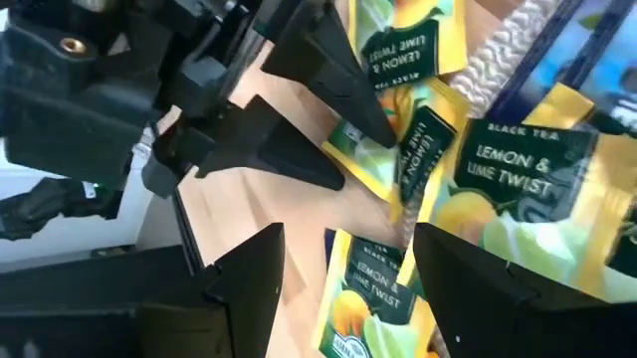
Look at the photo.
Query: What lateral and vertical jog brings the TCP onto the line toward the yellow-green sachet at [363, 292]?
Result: 1.0 centimeters right and 6.0 centimeters down.
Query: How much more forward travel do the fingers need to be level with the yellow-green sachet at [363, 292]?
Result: 4.3 centimeters.
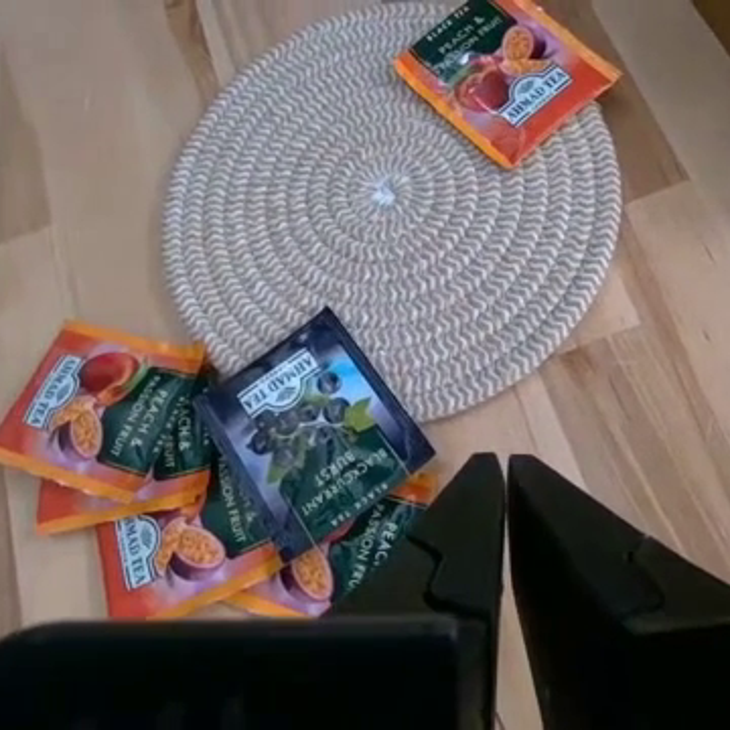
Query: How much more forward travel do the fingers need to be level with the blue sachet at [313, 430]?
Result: 12.5 centimeters.
